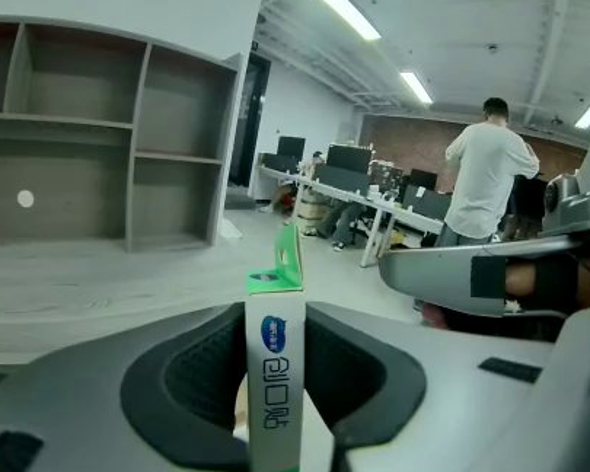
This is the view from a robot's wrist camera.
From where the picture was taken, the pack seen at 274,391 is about 0.092 metres away.
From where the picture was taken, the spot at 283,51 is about 2.739 metres away.
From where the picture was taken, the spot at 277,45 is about 2.627 metres away.
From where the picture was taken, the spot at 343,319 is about 0.090 metres away.
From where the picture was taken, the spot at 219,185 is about 0.620 metres away.
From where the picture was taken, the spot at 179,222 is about 0.678 metres away.
